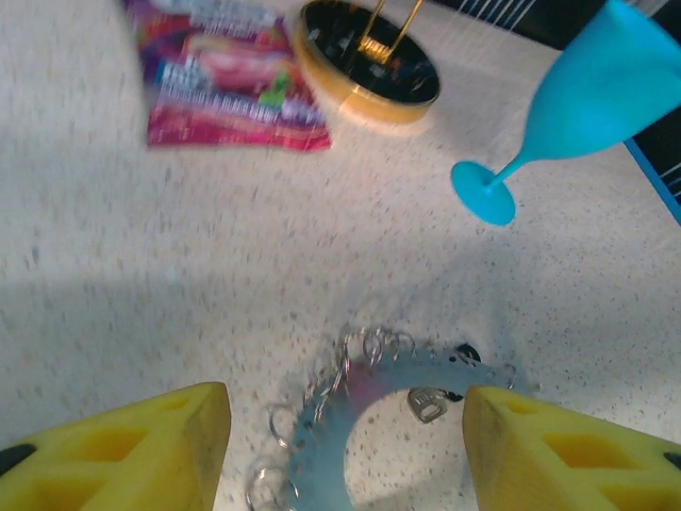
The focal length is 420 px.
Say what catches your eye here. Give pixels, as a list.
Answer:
- keyring [314, 445]

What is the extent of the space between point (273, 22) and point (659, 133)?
0.626 m

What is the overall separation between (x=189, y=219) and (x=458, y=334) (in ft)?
0.641

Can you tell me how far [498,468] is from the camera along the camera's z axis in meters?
0.075

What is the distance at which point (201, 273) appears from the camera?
0.236 m

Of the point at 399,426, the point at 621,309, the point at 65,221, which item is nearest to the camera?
the point at 65,221

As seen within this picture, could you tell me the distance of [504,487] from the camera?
2.81 inches

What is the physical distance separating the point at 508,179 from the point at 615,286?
0.496 ft

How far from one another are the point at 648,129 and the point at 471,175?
0.461 m

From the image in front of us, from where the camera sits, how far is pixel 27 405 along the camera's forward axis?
0.174 metres

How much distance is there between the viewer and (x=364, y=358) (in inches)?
9.94

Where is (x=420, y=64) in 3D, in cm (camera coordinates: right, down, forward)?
(8.3, -19.5, 42.3)

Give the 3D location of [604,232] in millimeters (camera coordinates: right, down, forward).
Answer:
(294, -25, 457)

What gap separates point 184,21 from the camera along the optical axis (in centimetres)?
29.0

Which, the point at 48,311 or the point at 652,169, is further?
the point at 652,169

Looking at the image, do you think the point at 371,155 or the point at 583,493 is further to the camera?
the point at 371,155

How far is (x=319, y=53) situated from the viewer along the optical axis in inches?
14.08

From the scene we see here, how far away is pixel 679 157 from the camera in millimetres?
614
